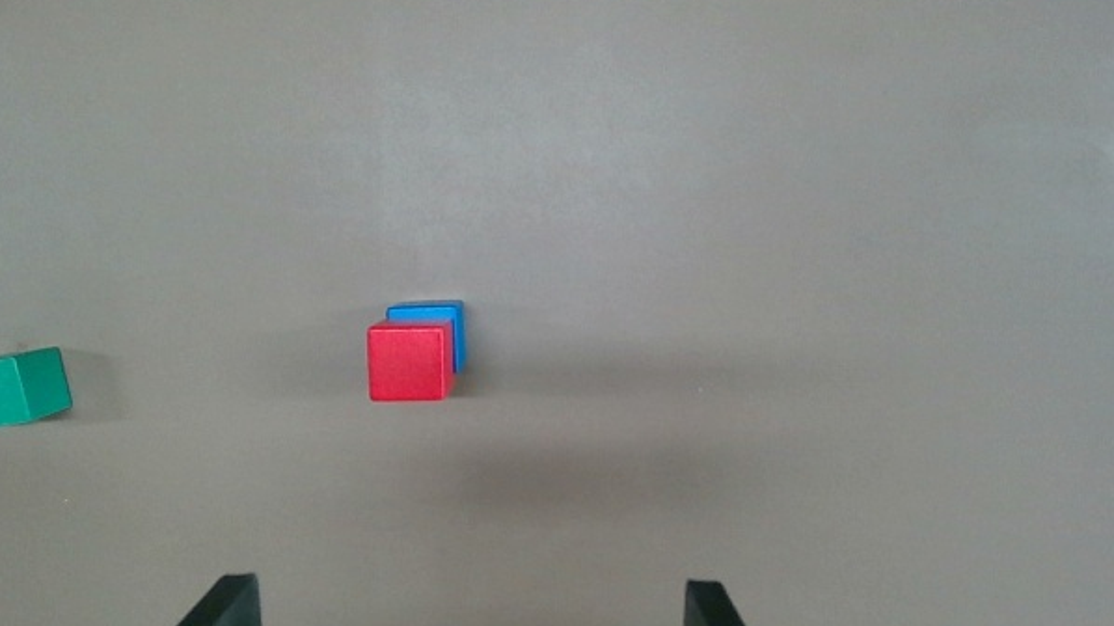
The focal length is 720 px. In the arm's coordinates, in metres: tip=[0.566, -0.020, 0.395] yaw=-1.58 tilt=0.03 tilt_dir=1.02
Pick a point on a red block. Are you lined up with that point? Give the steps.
Red block: pixel (412, 367)
Where the gripper would land: (521, 358)
Error right in the image ≈ -0.066 m
Error up in the image ≈ 0.007 m
Image right, in the arm's axes = (cos(yaw), sin(yaw)) = (cos(-1.58), sin(-1.58)) = (-0.009, -1.000)
Image up, in the arm's axes = (-sin(yaw), cos(yaw)) = (1.000, -0.009)
Move = error right · image right + error up · image up = -0.066 · (-0.009, -1.000) + 0.007 · (1.000, -0.009) = (0.008, 0.066) m
Goal = tip + move = (0.566, -0.020) + (0.008, 0.066) = (0.574, 0.046) m
Distance to move = √(0.008² + 0.066²) = 0.066 m
Lined up (within 0.02 m)? 0.066 ≥ 0.02, so no
